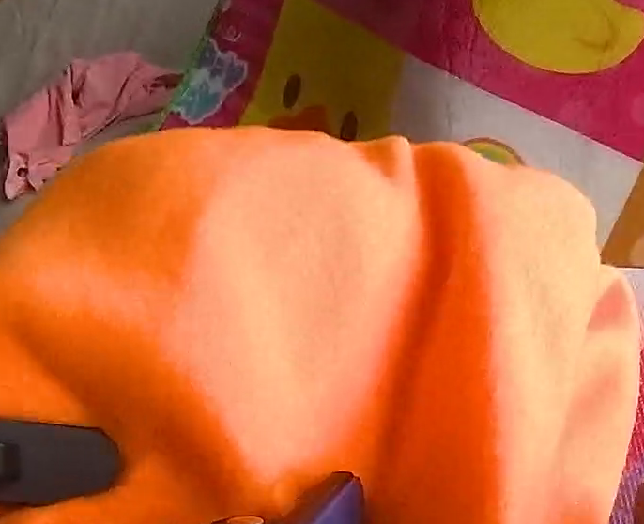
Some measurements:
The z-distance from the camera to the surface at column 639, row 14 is 15.5 in.
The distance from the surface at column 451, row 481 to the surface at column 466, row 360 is 0.9 in.
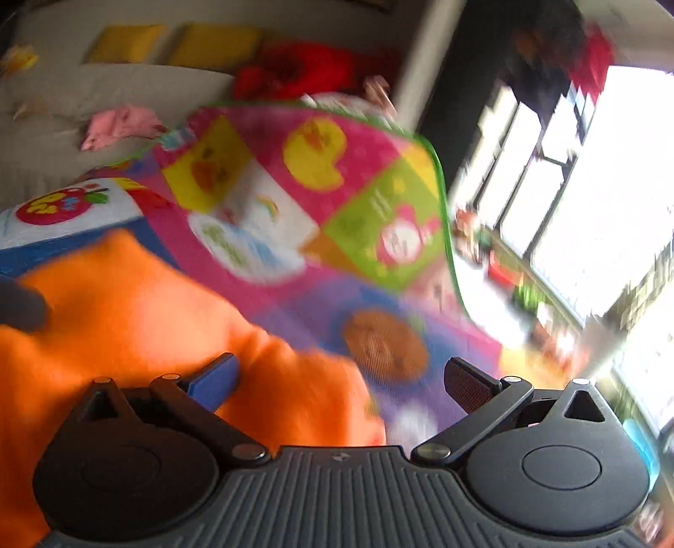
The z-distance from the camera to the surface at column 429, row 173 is 21.0 in.
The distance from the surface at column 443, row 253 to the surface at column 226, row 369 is 21.6 in.
